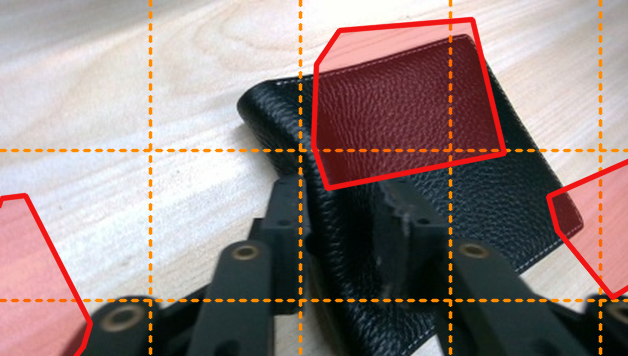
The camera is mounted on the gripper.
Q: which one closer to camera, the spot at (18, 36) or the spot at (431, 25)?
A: The spot at (18, 36)
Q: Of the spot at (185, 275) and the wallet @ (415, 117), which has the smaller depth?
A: The spot at (185, 275)
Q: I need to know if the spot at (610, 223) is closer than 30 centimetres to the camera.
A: Yes
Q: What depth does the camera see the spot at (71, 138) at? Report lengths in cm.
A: 10.3 centimetres
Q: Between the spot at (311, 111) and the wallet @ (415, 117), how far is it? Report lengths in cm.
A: 4.6 centimetres
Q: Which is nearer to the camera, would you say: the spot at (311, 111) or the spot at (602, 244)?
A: The spot at (311, 111)
